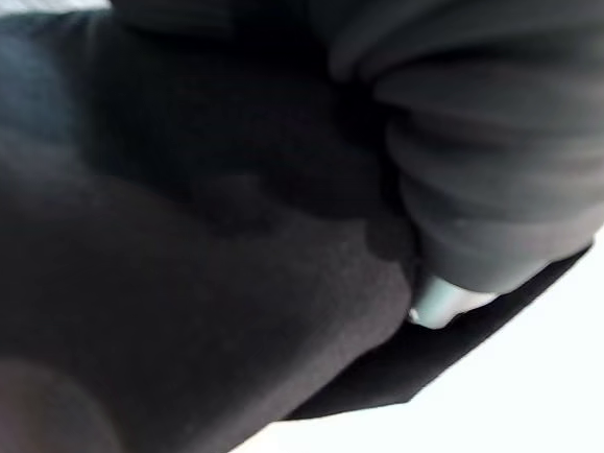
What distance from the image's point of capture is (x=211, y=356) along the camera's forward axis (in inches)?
2.57

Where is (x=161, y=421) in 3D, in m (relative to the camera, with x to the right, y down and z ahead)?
(-0.028, 0.038, 0.063)

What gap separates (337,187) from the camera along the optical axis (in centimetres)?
7.3

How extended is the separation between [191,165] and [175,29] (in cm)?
3.1

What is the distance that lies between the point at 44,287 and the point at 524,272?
0.331ft

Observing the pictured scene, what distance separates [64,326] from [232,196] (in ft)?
0.134

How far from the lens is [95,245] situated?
0.067 m

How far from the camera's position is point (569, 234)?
0.064m

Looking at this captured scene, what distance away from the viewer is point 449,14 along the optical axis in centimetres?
4.5

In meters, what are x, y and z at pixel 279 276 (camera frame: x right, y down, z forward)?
(-0.005, 0.011, 0.069)

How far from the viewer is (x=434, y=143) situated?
0.057m

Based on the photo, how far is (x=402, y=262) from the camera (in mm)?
76

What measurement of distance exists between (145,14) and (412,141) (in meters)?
0.064

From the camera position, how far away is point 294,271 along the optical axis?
2.75 inches

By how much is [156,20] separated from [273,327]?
0.235 ft

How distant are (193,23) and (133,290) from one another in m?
0.058

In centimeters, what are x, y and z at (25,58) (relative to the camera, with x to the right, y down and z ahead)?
(-6.1, -3.7, 7.4)

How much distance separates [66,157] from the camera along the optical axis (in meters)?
0.071
